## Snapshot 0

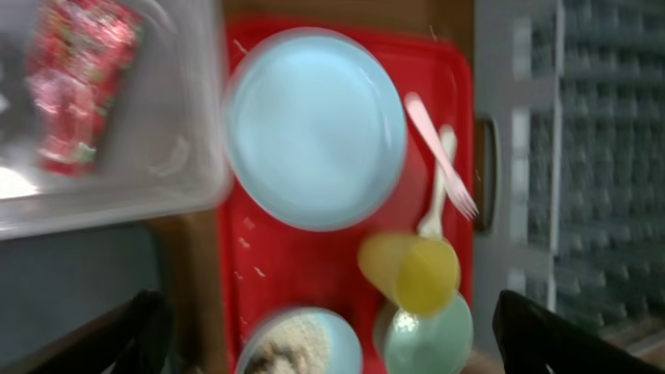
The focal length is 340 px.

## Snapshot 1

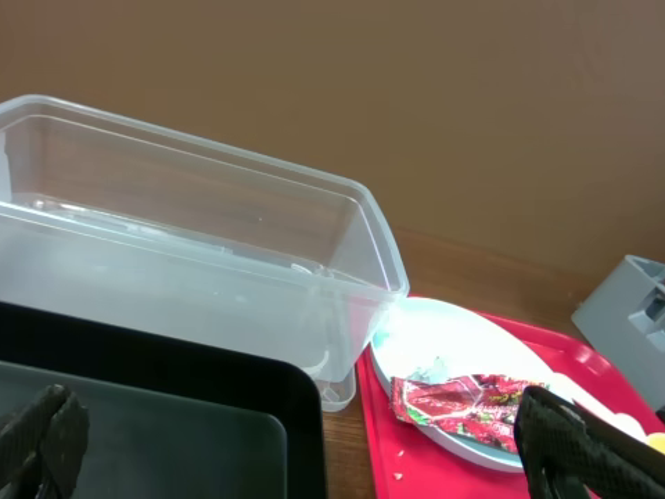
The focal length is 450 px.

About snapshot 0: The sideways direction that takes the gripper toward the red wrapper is left.
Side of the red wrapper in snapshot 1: right.
